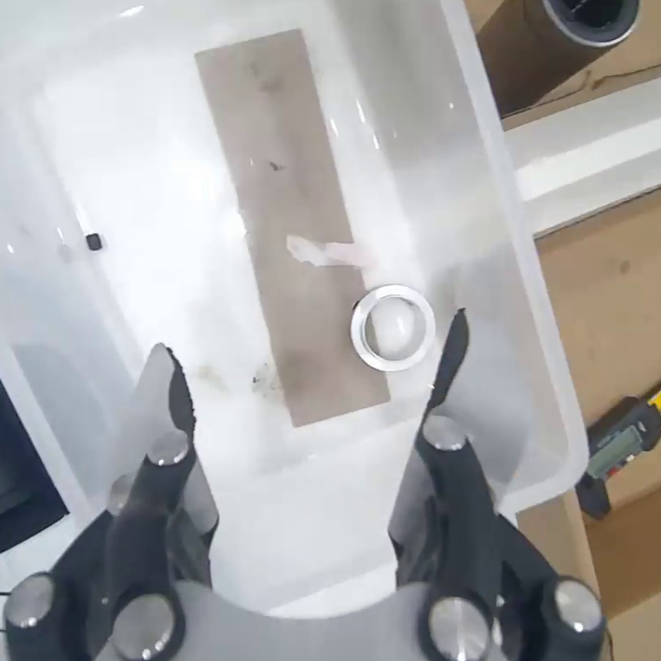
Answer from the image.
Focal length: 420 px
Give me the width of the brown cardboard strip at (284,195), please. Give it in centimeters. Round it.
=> about 6 centimeters
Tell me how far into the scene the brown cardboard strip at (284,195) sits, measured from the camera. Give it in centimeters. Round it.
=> about 23 centimeters
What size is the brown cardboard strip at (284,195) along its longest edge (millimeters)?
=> about 215 millimeters
